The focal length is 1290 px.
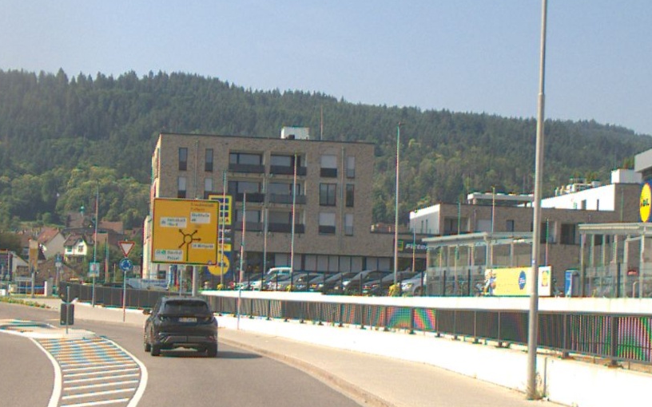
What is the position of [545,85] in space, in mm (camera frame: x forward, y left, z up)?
(20718, -3433, 1745)

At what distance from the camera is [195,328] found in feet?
115

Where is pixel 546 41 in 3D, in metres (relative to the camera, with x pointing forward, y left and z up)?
(20.84, -3.45, 2.41)

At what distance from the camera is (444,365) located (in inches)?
1187

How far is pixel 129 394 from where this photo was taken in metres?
20.9

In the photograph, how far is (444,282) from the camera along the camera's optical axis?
56532 mm

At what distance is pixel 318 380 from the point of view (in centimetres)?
2606

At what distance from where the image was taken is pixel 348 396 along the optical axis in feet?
68.8

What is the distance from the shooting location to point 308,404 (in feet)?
63.8

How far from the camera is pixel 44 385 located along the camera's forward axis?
22.8 meters

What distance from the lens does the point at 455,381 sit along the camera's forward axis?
24.6m

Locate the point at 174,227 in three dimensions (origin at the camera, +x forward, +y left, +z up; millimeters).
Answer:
(59469, 7028, -1037)
